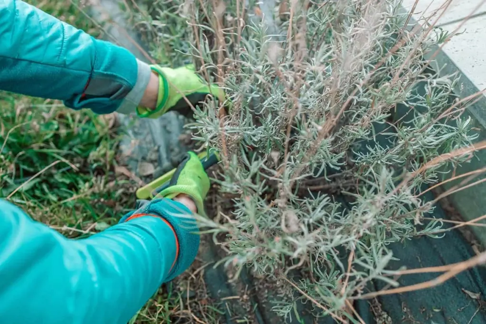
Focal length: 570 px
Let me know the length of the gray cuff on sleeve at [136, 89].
I'd guess 3.5 in.
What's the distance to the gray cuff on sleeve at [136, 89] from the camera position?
Depth: 36.5 in.
